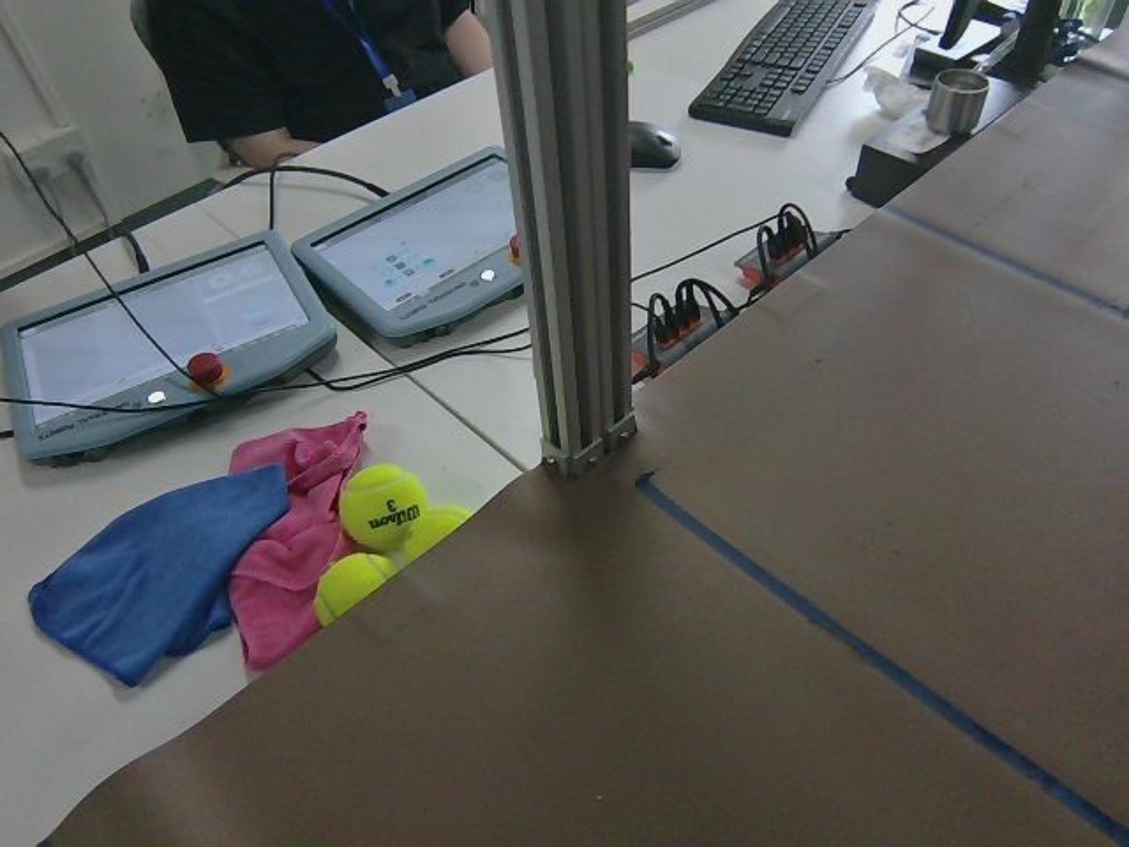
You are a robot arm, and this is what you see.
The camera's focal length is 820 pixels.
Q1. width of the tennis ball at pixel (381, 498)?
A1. 6 centimeters

